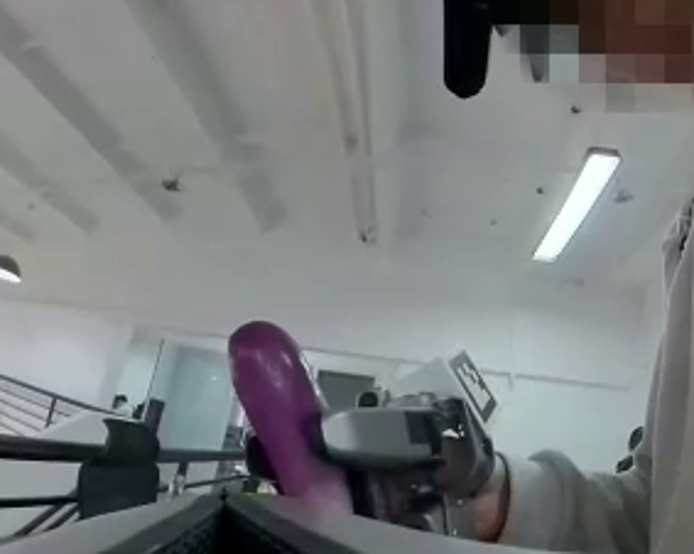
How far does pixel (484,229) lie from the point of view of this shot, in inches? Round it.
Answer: 150 in
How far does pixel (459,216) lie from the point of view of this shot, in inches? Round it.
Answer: 146 in
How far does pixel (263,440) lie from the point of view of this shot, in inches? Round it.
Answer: 7 in
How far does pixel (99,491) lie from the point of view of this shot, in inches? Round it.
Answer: 36 in
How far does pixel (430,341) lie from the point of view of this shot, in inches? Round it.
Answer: 147 in
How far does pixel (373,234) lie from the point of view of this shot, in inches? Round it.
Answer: 154 in
